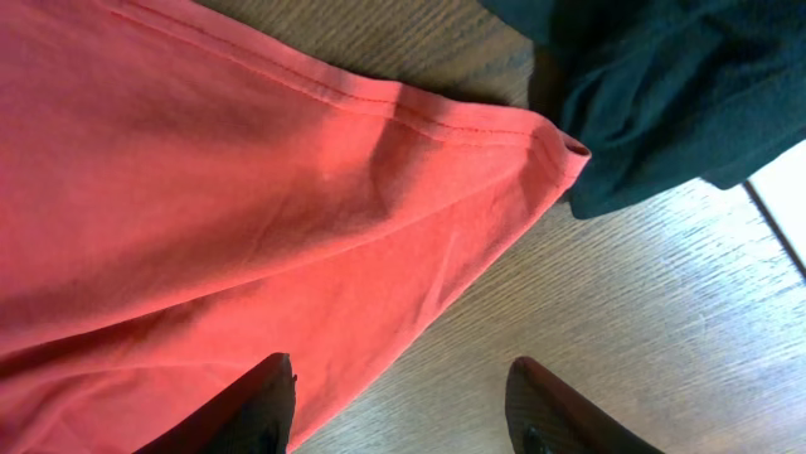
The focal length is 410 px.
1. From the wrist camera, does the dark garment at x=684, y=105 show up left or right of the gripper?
right
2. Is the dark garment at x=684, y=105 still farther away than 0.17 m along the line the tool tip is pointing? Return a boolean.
false
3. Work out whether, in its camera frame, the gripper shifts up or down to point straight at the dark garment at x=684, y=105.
up
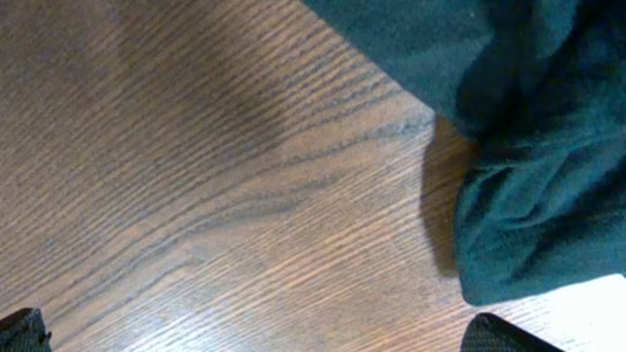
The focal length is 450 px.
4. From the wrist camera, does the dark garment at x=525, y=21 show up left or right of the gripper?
right
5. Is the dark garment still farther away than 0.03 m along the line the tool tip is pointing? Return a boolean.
true
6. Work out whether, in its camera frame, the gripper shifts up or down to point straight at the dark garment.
up
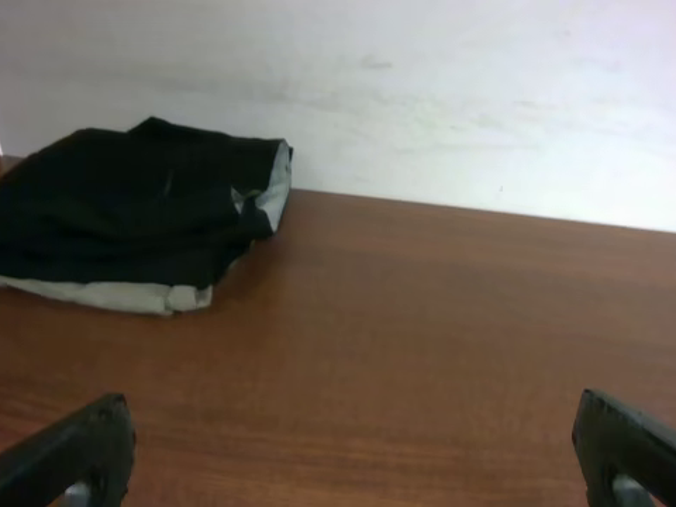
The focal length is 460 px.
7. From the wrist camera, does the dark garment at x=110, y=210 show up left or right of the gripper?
left
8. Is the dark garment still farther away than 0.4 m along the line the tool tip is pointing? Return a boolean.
false
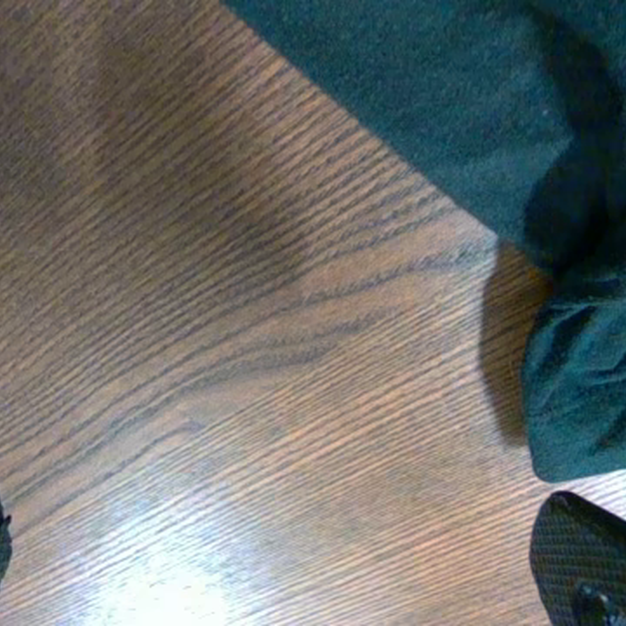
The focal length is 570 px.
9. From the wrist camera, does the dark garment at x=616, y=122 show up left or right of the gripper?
right
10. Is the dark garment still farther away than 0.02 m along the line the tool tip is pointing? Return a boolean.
true
